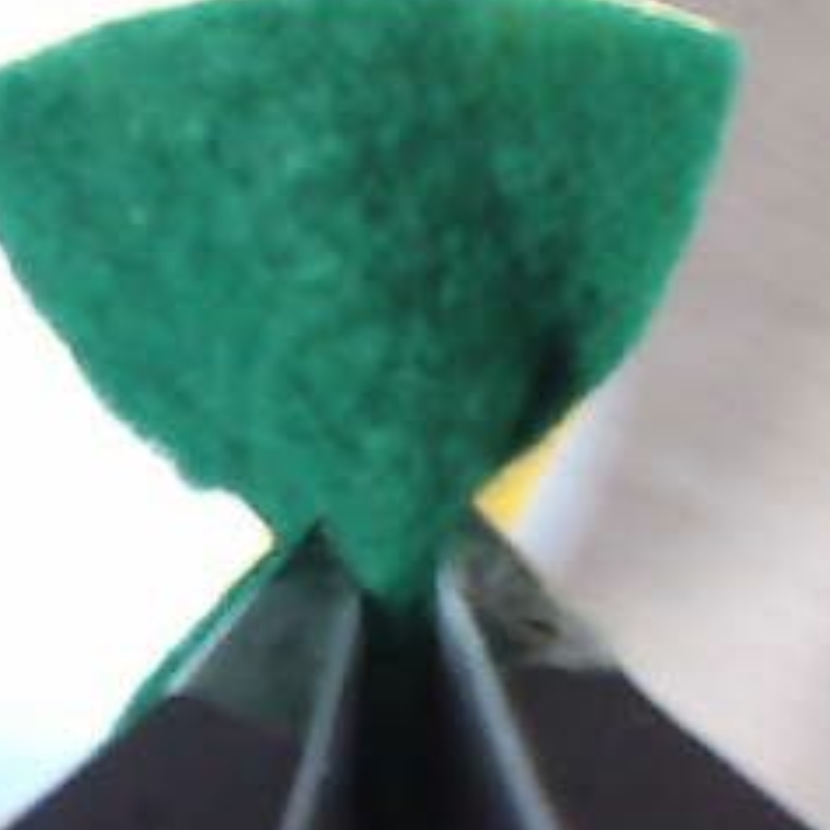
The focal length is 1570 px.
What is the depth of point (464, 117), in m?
0.130
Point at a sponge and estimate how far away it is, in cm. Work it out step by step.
Location: (351, 225)
Edges: (159, 12), (603, 375)
Size in pixels = √((603 − 159)² + (375 − 12)²) = 574 px
Physical size ≈ 4.9 cm
Depth = focal length × physical size ÷ size in pixels = 1570 × 4.9 ÷ 574 = 13.4 cm
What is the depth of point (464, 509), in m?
0.124
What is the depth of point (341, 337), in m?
0.124
